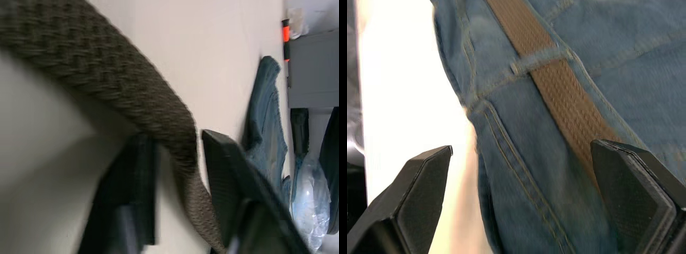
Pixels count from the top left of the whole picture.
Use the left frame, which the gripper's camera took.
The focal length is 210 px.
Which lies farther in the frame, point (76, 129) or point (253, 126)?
point (253, 126)

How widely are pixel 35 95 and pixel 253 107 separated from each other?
0.234 m

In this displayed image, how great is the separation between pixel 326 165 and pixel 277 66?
2.425 feet

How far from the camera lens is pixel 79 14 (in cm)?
6.1

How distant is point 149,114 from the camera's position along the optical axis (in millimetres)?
74

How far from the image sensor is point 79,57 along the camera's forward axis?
2.38 inches

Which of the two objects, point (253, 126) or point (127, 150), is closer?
point (127, 150)

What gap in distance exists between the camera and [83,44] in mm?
61

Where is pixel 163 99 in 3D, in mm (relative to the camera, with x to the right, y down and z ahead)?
(-2, -10, 79)

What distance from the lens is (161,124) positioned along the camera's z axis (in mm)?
78

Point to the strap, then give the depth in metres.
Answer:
(106, 79), 0.065 metres

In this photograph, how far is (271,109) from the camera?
31.5 cm

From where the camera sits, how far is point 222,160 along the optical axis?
0.072 metres

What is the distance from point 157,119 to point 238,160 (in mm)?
31

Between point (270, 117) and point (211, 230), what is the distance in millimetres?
226

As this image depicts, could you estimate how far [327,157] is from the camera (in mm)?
838

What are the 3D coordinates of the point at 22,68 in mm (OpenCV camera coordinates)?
(-44, -18, 63)
